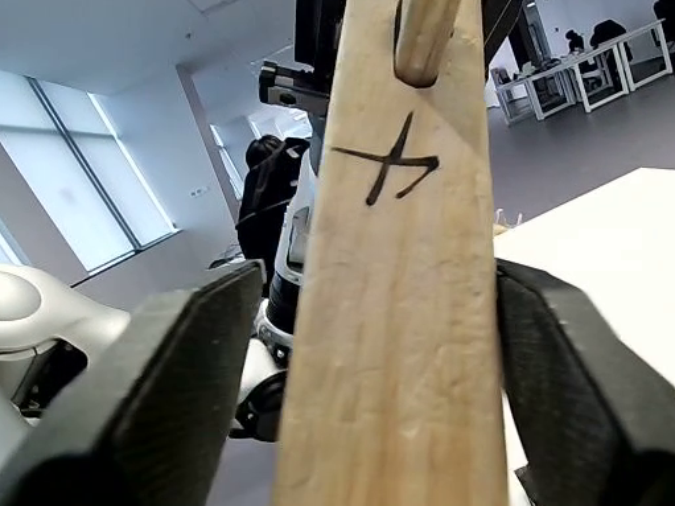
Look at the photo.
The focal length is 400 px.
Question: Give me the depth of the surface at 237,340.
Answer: Somewhere near 8.7 cm.

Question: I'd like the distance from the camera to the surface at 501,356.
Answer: It's 8.3 cm away.

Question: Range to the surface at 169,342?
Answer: Depth: 6.6 cm.

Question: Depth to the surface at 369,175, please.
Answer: That's 9.5 cm.

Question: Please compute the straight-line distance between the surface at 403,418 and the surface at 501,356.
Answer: Close to 2.5 cm.

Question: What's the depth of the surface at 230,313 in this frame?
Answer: It's about 8.5 cm away.

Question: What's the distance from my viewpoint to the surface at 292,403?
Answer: Around 8.0 cm.

